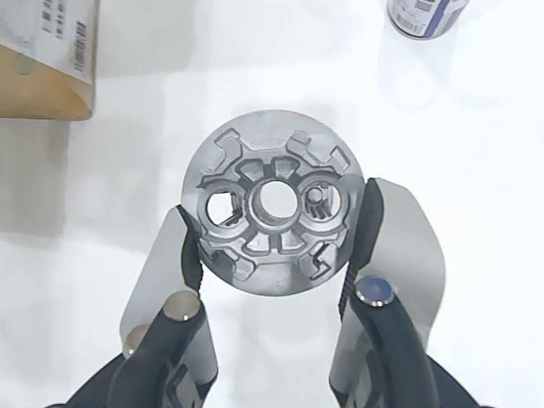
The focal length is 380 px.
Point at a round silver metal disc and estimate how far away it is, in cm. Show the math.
Position in the image: (274, 188)
Edges: (252, 292), (287, 111)
Size in the image = √((287 - 252)² + (292 - 111)²) = 184 px
Actual size ≈ 5.5 cm
Depth = focal length · actual size / size in the image = 380 · 5.5 / 184 = 11.4 cm
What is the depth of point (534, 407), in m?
0.238
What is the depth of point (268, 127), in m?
0.116
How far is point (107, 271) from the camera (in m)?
0.284
